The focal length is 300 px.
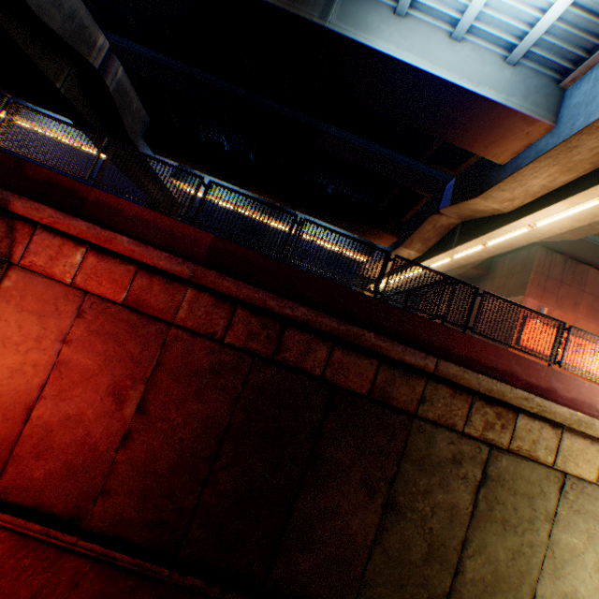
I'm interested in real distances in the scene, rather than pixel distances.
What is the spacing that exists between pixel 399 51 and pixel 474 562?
13.3m

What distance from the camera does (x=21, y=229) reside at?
6727 mm

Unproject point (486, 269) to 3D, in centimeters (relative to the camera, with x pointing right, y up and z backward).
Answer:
(1254, 204, -2011)

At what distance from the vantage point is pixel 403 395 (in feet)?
23.3

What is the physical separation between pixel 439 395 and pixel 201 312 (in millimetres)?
5946

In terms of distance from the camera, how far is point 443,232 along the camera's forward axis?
16.4 meters

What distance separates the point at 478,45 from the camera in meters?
8.75

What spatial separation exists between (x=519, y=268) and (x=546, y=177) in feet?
31.4

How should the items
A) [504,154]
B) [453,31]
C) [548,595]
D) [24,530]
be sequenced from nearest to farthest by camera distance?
[24,530], [548,595], [453,31], [504,154]

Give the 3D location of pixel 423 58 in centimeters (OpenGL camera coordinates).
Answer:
(354, 688, -855)

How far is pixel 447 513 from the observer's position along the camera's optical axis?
696cm

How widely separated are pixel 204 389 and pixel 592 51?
1329 centimetres

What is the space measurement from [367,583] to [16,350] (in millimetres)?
9292

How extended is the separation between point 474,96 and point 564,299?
13.7m

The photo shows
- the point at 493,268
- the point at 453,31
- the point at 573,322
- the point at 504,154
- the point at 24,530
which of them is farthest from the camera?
the point at 493,268

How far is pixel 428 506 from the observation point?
6.95m

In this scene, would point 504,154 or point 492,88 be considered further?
point 504,154

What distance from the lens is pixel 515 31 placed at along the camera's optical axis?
8.24m

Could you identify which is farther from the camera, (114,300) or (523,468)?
(523,468)

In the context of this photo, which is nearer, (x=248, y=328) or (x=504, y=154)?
(x=248, y=328)

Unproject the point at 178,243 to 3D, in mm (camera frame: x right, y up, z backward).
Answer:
(-2909, 1336, -7188)

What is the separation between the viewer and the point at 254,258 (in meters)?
7.30

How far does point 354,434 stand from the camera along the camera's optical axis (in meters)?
6.95
